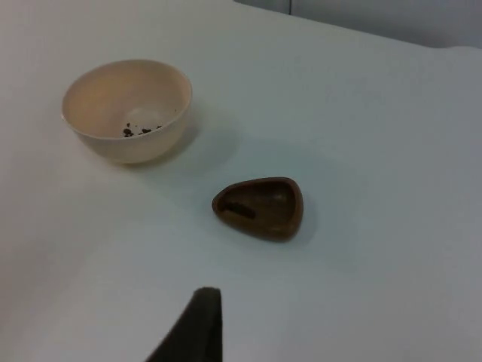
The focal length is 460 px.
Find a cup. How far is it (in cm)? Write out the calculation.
Pixel: (270, 207)
Endpoints: (212, 209), (303, 209)
Apparent size = 303 - 212 = 91 px
True size ≈ 9.4 cm
Depth = focal length × true size / apparent size = 460 × 9.4 / 91 = 47.5 cm
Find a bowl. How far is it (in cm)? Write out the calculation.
Pixel: (136, 142)
Endpoints: (62, 111), (190, 111)
Apparent size = 190 - 62 = 128 px
True size ≈ 14.0 cm
Depth = focal length × true size / apparent size = 460 × 14.0 / 128 = 50.3 cm
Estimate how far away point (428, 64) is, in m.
0.666
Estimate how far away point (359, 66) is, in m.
0.667
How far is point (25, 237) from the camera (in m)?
0.485
